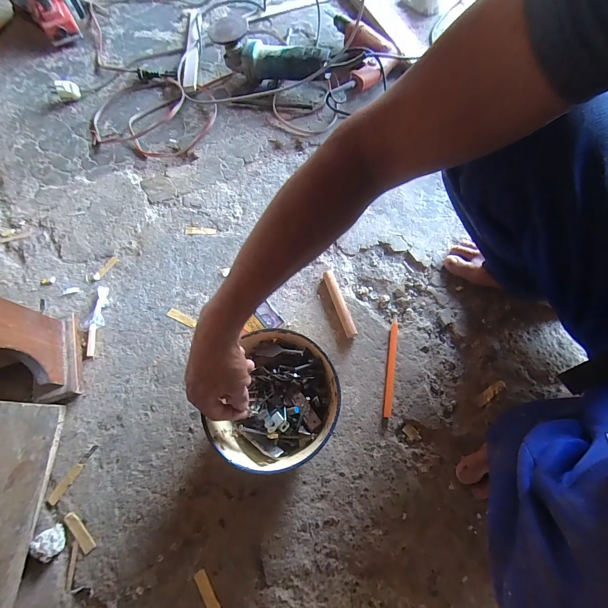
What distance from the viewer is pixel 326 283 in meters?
0.56

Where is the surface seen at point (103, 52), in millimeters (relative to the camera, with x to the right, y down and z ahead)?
(-511, -644, 827)

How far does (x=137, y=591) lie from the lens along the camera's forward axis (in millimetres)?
407

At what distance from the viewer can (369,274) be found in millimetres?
574

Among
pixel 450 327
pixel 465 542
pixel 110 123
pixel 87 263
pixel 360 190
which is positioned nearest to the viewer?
pixel 360 190

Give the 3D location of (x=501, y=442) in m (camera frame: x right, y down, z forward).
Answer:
(0.250, 0.175, 0.367)

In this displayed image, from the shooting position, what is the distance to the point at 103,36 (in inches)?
33.66

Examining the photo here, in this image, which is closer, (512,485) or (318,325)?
(512,485)

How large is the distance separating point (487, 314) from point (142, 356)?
1.990ft

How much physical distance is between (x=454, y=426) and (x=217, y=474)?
1.213ft

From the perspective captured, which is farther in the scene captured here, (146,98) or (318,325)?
(146,98)

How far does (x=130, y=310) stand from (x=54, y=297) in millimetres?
146

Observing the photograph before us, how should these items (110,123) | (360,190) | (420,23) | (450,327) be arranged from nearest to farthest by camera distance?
(360,190) < (450,327) < (110,123) < (420,23)

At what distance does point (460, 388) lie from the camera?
490 millimetres

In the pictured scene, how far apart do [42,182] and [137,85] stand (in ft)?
1.07

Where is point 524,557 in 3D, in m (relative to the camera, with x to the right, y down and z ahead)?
(0.131, 0.150, 0.170)

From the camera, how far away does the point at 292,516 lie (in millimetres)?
426

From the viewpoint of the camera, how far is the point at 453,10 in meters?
0.89

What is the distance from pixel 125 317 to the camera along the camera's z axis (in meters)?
0.56

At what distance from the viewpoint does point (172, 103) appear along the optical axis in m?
0.74

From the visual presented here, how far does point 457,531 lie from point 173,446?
1.411 ft

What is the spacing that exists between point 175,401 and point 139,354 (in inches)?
4.18

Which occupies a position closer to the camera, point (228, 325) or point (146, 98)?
point (228, 325)
